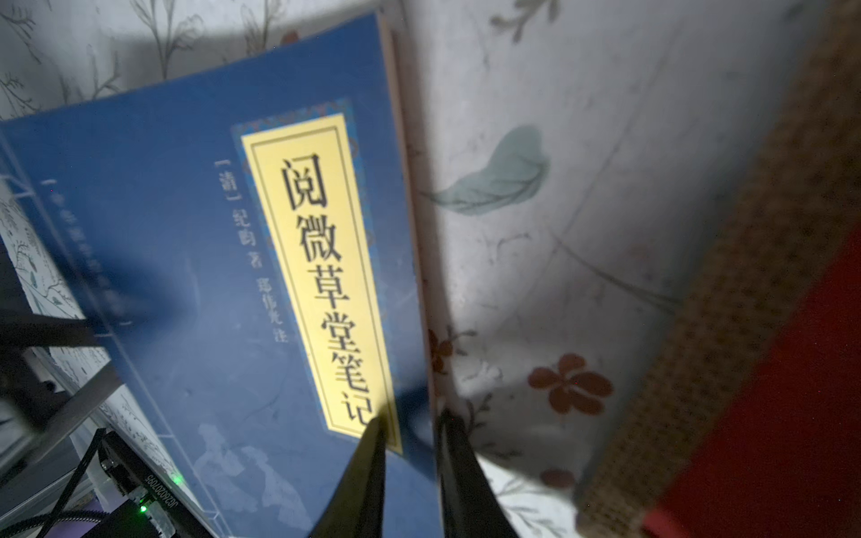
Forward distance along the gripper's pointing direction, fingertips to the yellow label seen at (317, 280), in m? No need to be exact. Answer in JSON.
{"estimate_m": 0.01}

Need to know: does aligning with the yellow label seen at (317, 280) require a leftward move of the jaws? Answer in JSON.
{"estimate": true}

